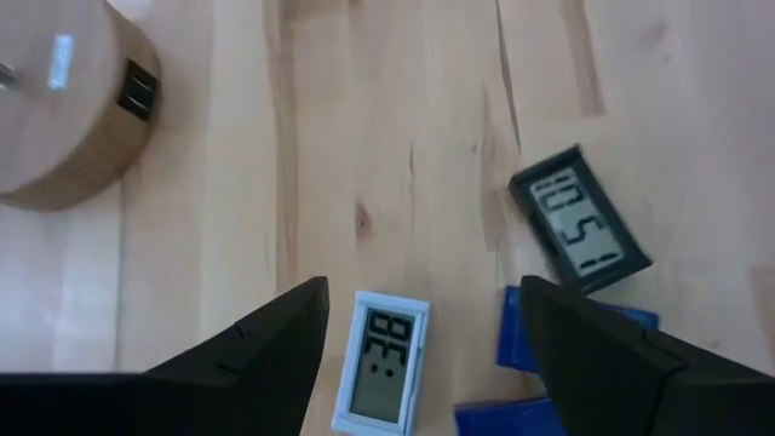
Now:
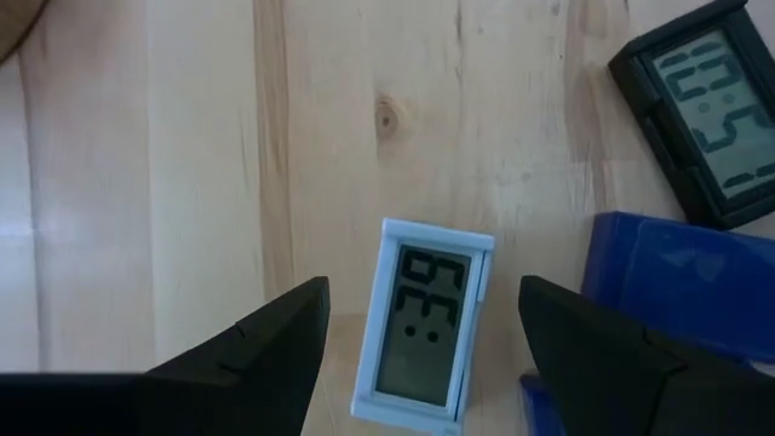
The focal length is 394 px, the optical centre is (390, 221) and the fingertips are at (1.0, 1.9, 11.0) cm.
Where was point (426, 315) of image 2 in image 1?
[385, 357]
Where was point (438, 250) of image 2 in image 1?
[393, 311]
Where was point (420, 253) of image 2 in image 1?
[381, 314]
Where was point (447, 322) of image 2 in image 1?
[399, 362]
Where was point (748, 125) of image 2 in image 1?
[593, 227]
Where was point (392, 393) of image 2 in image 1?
[361, 413]
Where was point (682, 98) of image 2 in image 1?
[549, 210]
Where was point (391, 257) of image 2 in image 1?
[362, 316]
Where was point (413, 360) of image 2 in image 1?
[376, 389]
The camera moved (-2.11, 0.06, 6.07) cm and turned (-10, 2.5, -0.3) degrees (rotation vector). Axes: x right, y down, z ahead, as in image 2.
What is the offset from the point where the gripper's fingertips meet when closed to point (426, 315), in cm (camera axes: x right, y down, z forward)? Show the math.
Match in image 1: (385, 357)
Lens distortion: small
With the camera's turn undone = (385, 357) rotated by (10, -2.5, 0.3) degrees = (368, 284)
Shift in x = 368 − 426 = -58 px
Pixels from centre = 368 − 390 = -22 px
Depth = (focal length × move right − pixels from centre × move ahead) ÷ shift = (394 × (-2.11) − (-22) × 6.07) ÷ (-58) = (-831.34 − (-133.54)) ÷ (-58) = -697.8 ÷ (-58) = 12.0 cm
Right of the camera = (x − centre x) × depth ÷ focal length = (426 − 390) × 12.0 ÷ 394 = 1.1 cm
Down from the camera = (y − centre y) × depth ÷ focal length = (315 − 221) × 12.0 ÷ 394 = 2.9 cm
From the fingertips = (right, down, depth) − fingertips = (1.1, 2.9, 12.0) − (1.0, 1.9, 11.0) = (0.1, 1.0, 1.0) cm
Would the fingertips close on that exact spot? maybe
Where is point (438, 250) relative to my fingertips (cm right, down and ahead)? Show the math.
Match in image 1: (393, 311)
Lens distortion: small
With the camera's turn undone = (393, 311) rotated by (10, -2.5, 0.3) degrees = (376, 241)
Shift in x = 376 − 438 = -62 px
Pixels from centre = 376 − 390 = -14 px
Depth = (focal length × move right − pixels from centre × move ahead) ÷ shift = (394 × (-2.11) − (-14) × 6.07) ÷ (-62) = (-831.34 − (-84.98)) ÷ (-62) = -746.36 ÷ (-62) = 12.0 cm
Right of the camera = (x − centre x) × depth ÷ focal length = (438 − 390) × 12.0 ÷ 394 = 1.5 cm
Down from the camera = (y − centre y) × depth ÷ focal length = (250 − 221) × 12.0 ÷ 394 = 0.9 cm
From the fingertips = (right, down, depth) − fingertips = (1.5, 0.9, 12.0) − (1.0, 1.9, 11.0) = (0.5, -1.0, 1.0) cm
Would the fingertips close on that exact spot? maybe
